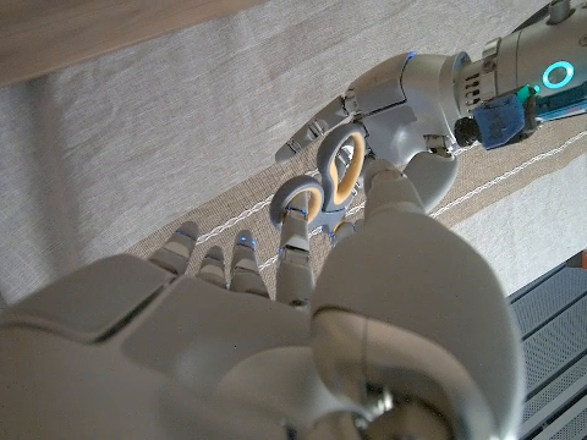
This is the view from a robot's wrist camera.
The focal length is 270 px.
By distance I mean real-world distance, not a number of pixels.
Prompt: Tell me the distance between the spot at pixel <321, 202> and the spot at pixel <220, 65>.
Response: About 40 centimeters

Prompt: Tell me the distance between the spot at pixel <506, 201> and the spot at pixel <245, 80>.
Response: About 72 centimeters

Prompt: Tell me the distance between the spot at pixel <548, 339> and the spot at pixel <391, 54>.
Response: About 161 centimeters

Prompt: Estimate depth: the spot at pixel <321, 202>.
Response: About 21 centimeters

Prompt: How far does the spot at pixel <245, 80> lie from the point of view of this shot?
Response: About 50 centimeters

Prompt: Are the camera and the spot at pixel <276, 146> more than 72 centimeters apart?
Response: No

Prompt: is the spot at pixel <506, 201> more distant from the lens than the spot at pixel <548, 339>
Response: No

